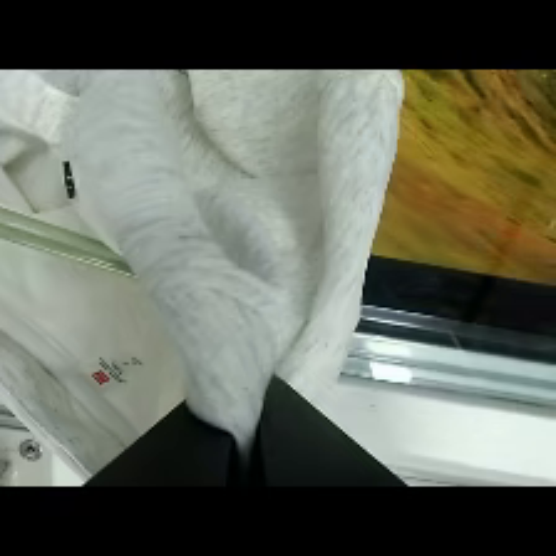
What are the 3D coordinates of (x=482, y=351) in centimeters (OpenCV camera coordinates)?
(19.7, 3.5, 46.6)

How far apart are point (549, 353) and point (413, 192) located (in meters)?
0.18

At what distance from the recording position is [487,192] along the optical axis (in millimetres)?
410

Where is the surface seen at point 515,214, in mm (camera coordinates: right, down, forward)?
(200, -68, 416)

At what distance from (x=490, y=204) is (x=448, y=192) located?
0.03 m

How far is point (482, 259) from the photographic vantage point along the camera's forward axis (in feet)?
1.41

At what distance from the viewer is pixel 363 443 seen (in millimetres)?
506

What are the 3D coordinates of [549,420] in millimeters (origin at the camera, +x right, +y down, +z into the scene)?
(262, 96, 485)

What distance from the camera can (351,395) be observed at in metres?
0.48

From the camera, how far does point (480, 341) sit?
1.516 ft

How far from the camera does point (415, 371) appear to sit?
0.48 metres

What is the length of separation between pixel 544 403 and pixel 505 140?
0.23 meters

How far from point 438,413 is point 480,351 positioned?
0.07m

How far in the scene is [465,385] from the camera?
0.48 metres

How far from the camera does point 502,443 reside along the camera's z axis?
1.631 feet

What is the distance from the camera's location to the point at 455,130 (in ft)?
1.29

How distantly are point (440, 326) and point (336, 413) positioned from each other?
115mm

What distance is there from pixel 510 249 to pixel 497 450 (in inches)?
7.34
